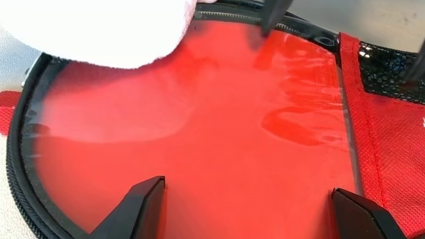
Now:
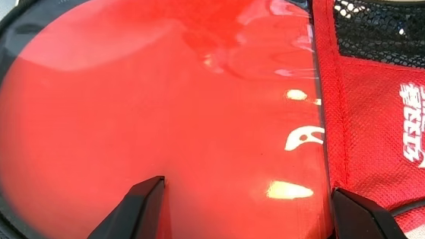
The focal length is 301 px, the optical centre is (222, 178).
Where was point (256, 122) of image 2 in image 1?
[288, 136]
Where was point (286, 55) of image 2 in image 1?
[318, 84]
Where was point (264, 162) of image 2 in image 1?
[294, 170]
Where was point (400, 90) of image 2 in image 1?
[423, 122]
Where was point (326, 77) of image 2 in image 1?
[354, 107]
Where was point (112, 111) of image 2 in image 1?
[154, 111]
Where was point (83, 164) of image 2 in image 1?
[119, 153]
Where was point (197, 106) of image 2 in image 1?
[233, 116]
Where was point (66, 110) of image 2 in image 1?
[112, 105]
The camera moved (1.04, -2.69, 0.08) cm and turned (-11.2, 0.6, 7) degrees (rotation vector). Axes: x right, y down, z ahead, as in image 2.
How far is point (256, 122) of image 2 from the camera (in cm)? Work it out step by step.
In image 1: (288, 136)
Lens distortion: small
With the camera's turn undone = (288, 136) rotated by (11.2, -0.6, -7) degrees = (278, 66)
Disparity in y = 66 - 122 = -56 px
Pixels from centre = 66 - 178 = -112 px
Depth = (focal length * move down - pixels from centre * move ahead) / disparity = (301 * (-2.69) - (-112) * 0.08) / (-56) = (-809.69 - (-8.96)) / (-56) = -800.73 / (-56) = 14.3 cm
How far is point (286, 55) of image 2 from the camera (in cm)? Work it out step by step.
In image 1: (318, 84)
Lens distortion: small
With the camera's turn undone = (318, 84) rotated by (11.2, -0.6, -7) degrees = (306, 3)
Disparity in y = 3 - 55 = -52 px
Pixels from centre = 3 - 178 = -175 px
Depth = (focal length * move down - pixels from centre * move ahead) / disparity = (301 * (-2.69) - (-175) * 0.08) / (-52) = (-809.69 - (-14)) / (-52) = -795.69 / (-52) = 15.3 cm
